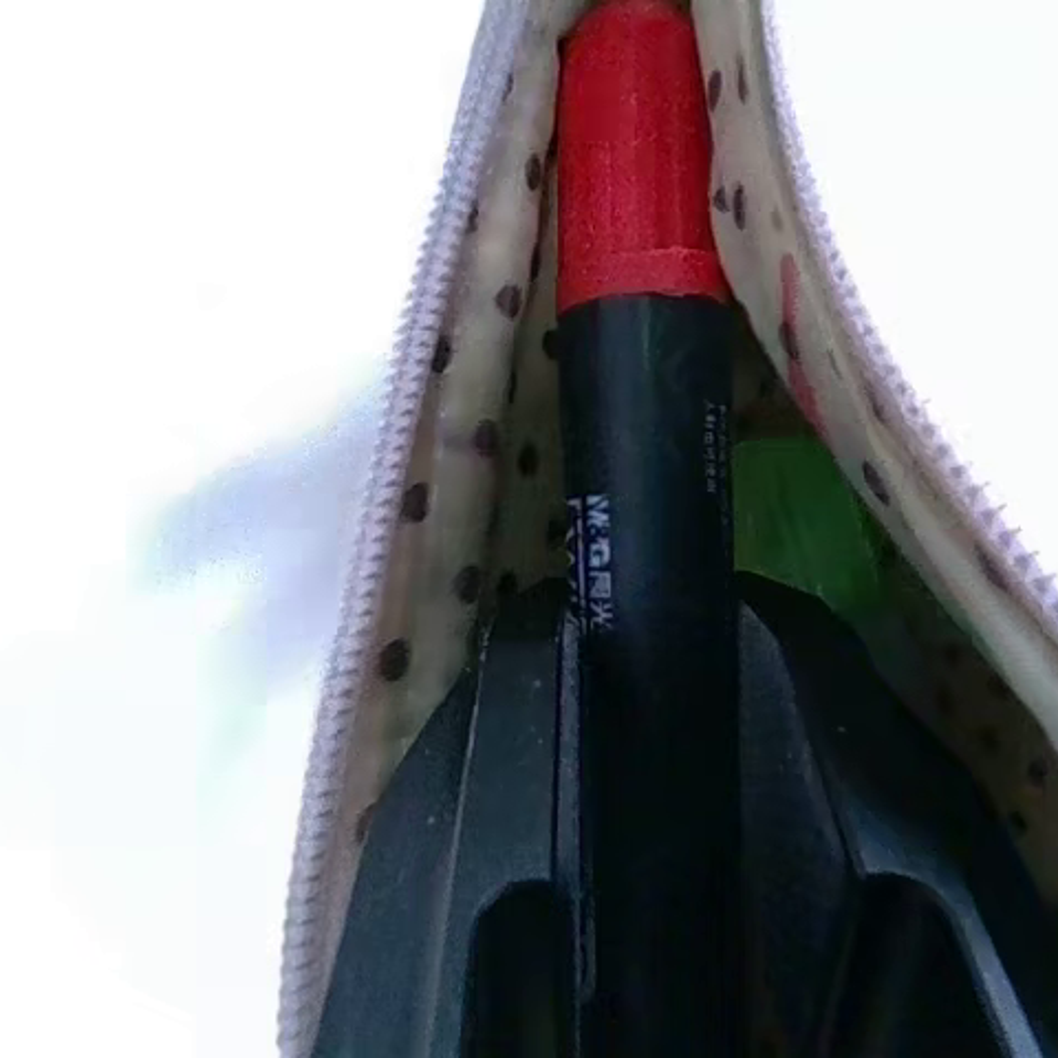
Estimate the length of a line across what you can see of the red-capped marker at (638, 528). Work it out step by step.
True size ≈ 1.6 cm
Edges: (570, 529), (731, 528)
Size in pixels = √((731 − 570)² + (529 − 528)²) = 161 px
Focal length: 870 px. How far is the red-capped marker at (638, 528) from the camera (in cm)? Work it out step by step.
Depth = focal length × true size / size in pixels = 870 × 1.6 / 161 = 8.6 cm
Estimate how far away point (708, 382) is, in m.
0.085
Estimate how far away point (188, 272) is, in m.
0.146
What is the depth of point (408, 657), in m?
0.082
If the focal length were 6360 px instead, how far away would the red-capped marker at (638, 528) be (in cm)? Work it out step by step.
Depth = focal length × true size / size in pixels = 6360 × 1.6 / 161 = 63.2 cm
